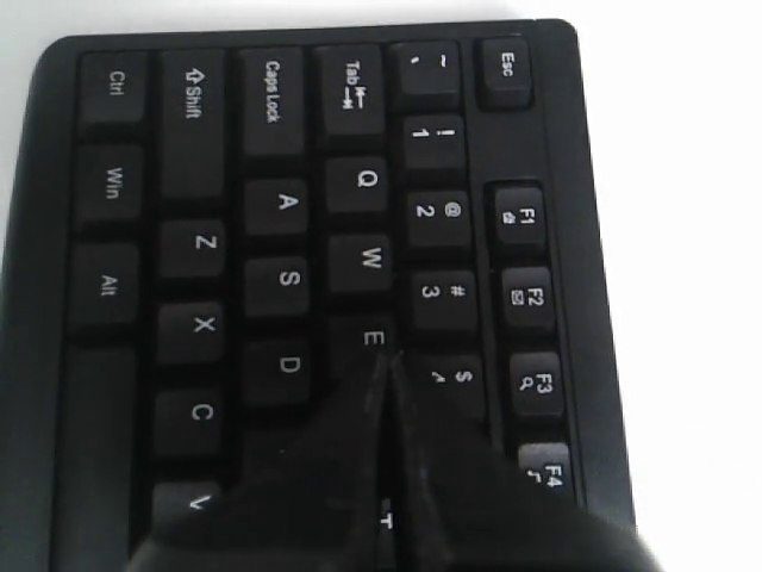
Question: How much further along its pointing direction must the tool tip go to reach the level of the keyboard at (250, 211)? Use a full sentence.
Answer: Measured along the approach axis, the fingertips are short of the keyboard by 0.032m.

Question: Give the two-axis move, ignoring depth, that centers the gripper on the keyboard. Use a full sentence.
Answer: Depth aside, aligning with the keyboard needs a move of 0.032m left and 0.037m up.

